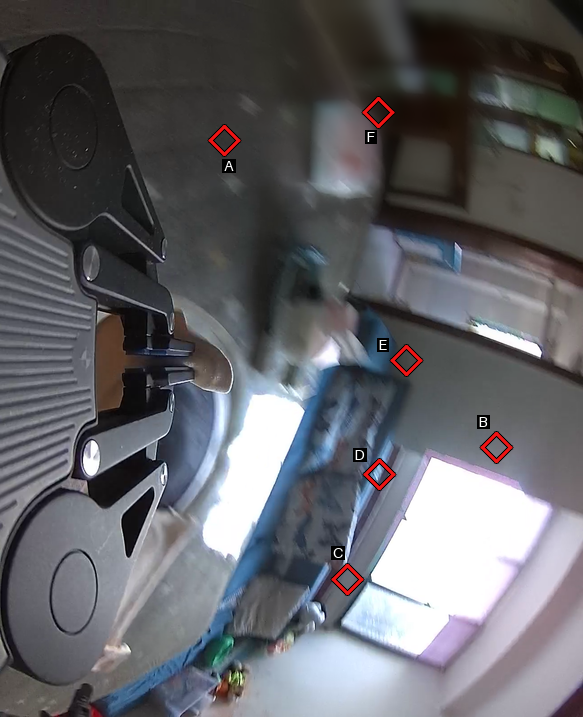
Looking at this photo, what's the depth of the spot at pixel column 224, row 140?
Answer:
0.3 meters
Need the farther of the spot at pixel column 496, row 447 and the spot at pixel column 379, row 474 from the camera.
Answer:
The spot at pixel column 379, row 474
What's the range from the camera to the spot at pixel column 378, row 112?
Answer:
2.0 meters
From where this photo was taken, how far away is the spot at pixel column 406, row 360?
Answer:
2.1 meters
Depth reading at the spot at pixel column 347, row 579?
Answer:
2.6 meters
